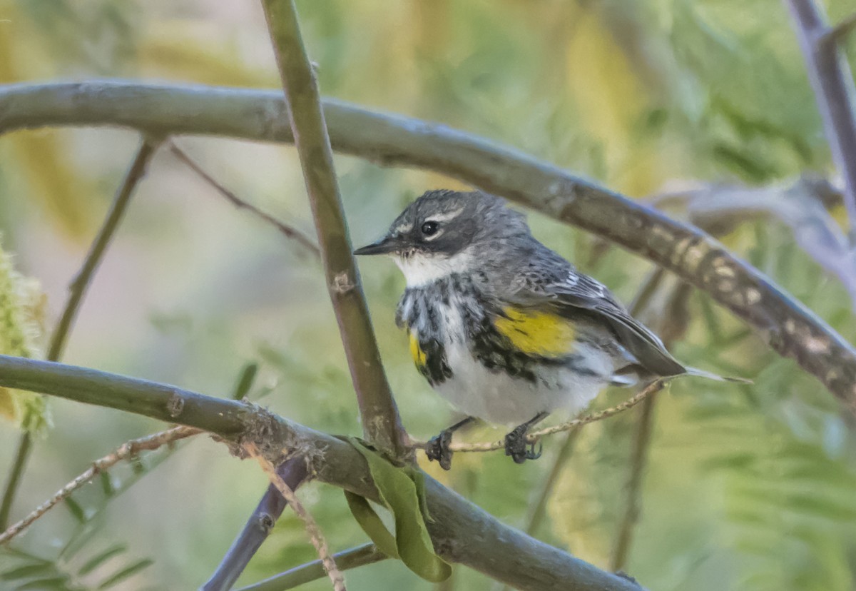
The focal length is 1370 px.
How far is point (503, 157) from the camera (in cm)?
37.8
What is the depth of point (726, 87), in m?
0.451
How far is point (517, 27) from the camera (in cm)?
51.2
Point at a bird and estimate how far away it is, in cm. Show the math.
Location: (508, 320)
Opposite edges: (390, 228), (719, 377)
Size in pixels = √((719 - 390)² + (377 - 228)²) = 361 px
Actual size ≈ 10.3 cm
Depth = focal length · actual size / size in pixels = 1370 · 10.3 / 361 = 39.1 cm
